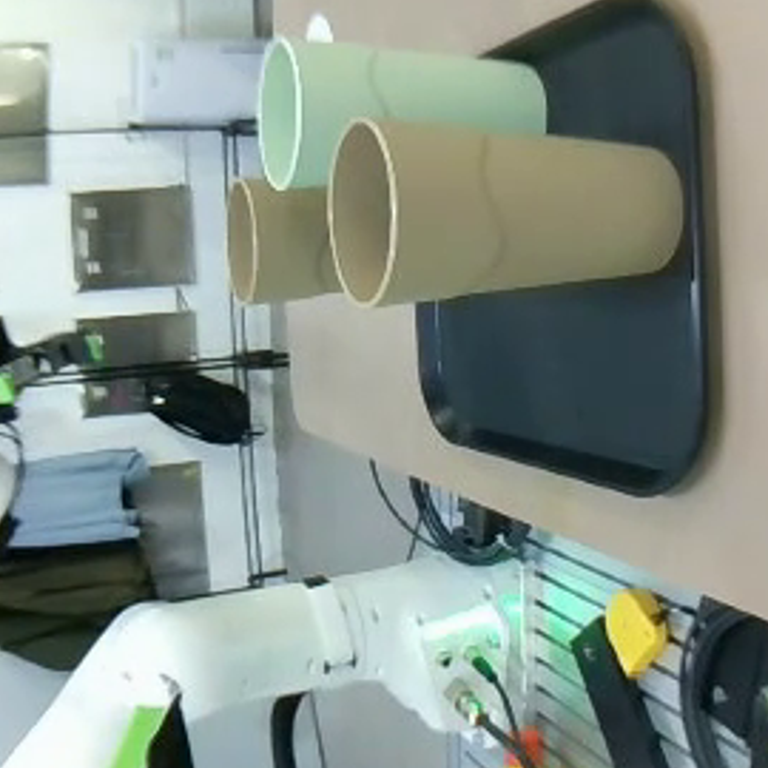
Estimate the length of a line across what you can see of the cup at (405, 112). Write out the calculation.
True size ≈ 17.0 cm
Edge pixels: (260, 112), (544, 112)
Size in the image = 544 - 260 = 284 px
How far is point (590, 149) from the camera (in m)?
0.477
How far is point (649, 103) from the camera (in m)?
0.504
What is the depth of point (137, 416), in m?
4.219
